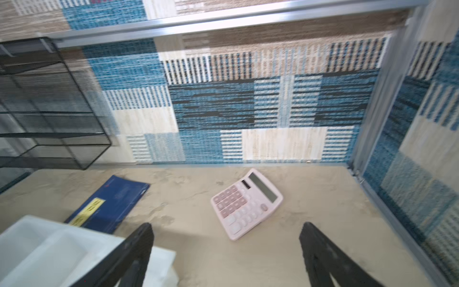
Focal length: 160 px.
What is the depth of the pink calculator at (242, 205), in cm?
35.8
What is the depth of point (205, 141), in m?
0.526
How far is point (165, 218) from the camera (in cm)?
39.2
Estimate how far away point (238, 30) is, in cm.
36.8
